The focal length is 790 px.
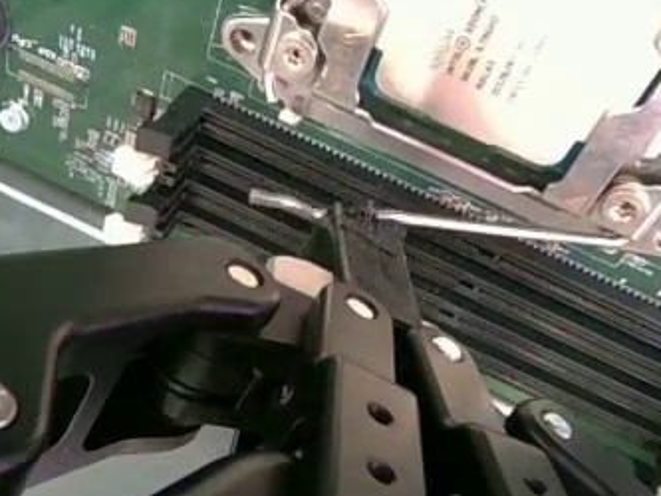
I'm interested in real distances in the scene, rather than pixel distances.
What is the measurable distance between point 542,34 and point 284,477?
0.290 ft

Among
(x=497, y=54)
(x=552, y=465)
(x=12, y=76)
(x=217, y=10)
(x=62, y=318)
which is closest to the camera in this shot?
(x=62, y=318)

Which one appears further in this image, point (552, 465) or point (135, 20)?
point (135, 20)

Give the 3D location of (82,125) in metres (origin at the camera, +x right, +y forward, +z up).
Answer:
(-0.060, 0.190, 0.030)

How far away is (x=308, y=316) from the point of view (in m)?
0.122

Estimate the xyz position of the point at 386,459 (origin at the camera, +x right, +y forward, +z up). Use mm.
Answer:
(6, 87, -24)

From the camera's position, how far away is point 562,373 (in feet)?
0.614

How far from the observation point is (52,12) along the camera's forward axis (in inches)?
6.81

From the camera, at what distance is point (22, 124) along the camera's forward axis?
194 millimetres

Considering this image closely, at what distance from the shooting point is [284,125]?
0.171 meters

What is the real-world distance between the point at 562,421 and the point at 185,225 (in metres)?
0.103

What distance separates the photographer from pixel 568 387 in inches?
7.46

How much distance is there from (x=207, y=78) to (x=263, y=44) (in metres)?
0.017

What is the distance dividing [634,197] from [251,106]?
0.262ft

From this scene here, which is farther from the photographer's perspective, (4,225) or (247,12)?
(4,225)

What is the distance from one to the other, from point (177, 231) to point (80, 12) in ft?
0.178

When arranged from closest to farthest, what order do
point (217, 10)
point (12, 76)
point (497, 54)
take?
point (497, 54)
point (217, 10)
point (12, 76)

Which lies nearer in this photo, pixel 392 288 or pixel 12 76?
pixel 392 288

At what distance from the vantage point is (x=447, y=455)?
10.7 centimetres

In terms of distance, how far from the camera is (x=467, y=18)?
0.138 m

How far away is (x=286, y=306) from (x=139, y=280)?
28 mm

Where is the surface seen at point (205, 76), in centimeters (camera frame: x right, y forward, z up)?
(-2.7, 17.1, 3.7)

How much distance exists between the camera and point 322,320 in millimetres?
116
